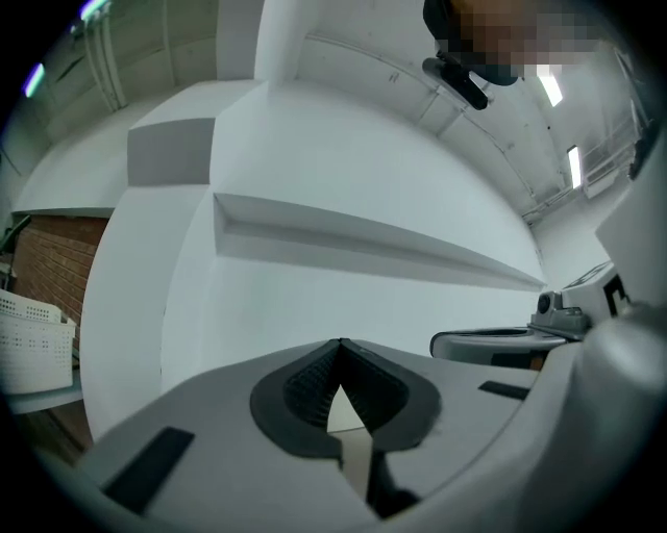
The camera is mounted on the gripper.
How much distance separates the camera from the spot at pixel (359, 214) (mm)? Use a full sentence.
In this image, the depth of the spot at pixel (359, 214) is roughly 396 mm.
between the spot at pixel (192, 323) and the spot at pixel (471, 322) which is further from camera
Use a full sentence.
Between the spot at pixel (471, 322) and the spot at pixel (192, 323), the one that lies farther from the camera is the spot at pixel (471, 322).
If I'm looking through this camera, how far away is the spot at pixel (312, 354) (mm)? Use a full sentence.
The spot at pixel (312, 354) is at a depth of 85 mm.
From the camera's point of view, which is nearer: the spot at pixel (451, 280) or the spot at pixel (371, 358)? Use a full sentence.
In the depth comparison of the spot at pixel (451, 280) and the spot at pixel (371, 358), the closer one is the spot at pixel (371, 358).
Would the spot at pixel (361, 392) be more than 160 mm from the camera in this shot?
no
